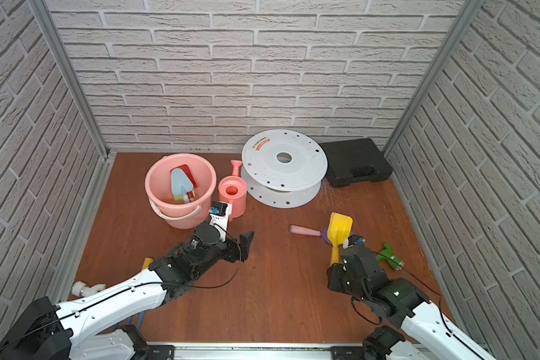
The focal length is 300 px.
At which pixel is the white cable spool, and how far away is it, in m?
(281, 169), 1.042 m
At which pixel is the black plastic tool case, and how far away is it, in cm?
(352, 160), 111.0 cm
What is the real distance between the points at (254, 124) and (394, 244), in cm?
64.9
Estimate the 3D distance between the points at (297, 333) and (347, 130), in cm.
77.9
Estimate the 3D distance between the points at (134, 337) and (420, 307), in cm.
58.9
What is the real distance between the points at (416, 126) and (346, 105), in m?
0.261
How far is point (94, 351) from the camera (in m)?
0.538
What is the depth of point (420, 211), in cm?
105.1
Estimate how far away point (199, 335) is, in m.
0.824
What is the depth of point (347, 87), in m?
1.037
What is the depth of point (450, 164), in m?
0.906
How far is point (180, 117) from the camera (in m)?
1.129
